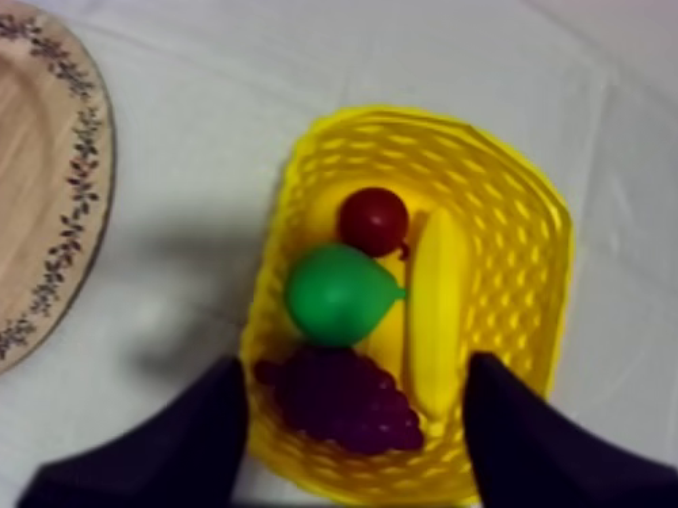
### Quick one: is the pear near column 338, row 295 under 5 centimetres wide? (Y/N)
N

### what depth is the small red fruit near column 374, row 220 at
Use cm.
33.4

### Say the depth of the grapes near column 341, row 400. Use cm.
30.3

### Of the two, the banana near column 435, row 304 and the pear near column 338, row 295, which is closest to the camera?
pear

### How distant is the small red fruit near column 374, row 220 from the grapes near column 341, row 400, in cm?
11.4

